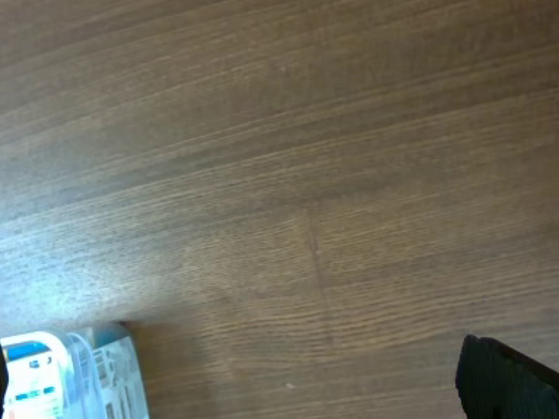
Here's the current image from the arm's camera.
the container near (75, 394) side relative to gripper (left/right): left
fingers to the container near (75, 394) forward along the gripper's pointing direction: 122 mm
